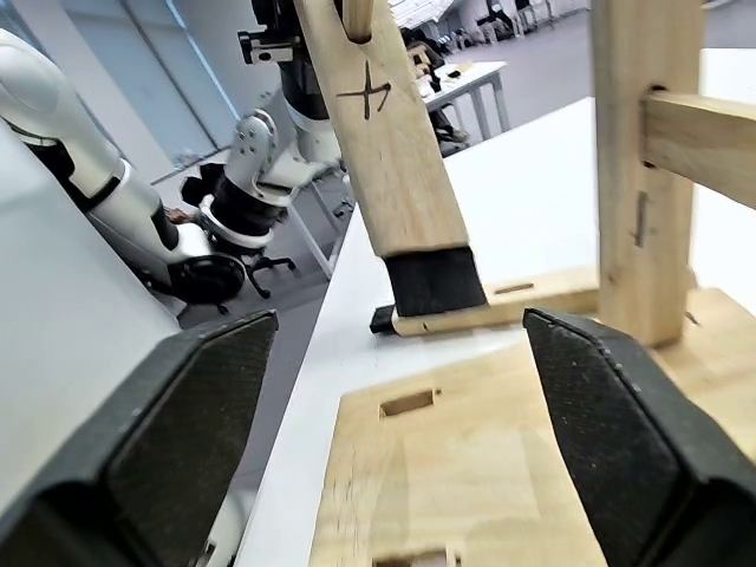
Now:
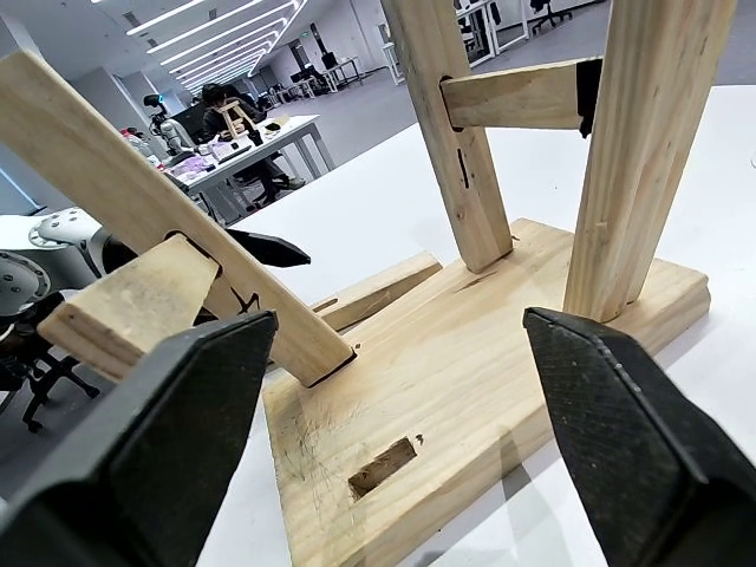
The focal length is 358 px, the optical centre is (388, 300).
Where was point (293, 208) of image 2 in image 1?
[472, 166]
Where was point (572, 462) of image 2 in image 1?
on the gripper
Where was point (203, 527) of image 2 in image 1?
on the gripper
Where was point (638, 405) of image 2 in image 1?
on the gripper
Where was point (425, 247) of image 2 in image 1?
hidden
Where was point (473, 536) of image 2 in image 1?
out of view
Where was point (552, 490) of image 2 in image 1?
out of view
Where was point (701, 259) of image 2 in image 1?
out of view
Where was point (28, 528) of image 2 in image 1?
on the gripper
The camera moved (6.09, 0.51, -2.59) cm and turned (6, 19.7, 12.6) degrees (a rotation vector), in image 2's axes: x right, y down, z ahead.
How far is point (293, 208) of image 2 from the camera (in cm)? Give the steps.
In image 1: (472, 166)
Lens distortion: small
With the camera's turn undone = (472, 166) rotated by (-6, -19.7, -12.6) degrees = (321, 207)
Disparity in x = 321 - 293 = 28 px
Pixels from centre = 321 - 388 = -67 px
Depth = (focal length * move right - pixels from centre * move ahead) / disparity = (358 * 6.09 - (-67) * (-2.59)) / 28 = (2180.22 - 173.53) / 28 = 2006.69 / 28 = 71.7 cm
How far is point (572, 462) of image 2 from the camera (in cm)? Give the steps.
In image 1: it moves with the camera, so can't triangulate
Depth ~ 7.9 cm
